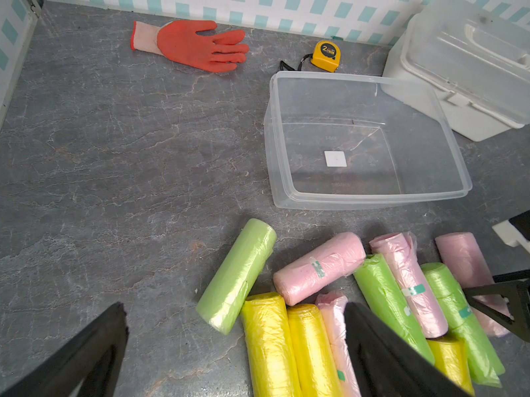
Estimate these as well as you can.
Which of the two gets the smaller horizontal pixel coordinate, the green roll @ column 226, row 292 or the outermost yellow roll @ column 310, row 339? The green roll
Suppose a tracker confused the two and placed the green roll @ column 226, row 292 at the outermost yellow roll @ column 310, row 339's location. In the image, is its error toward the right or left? Right
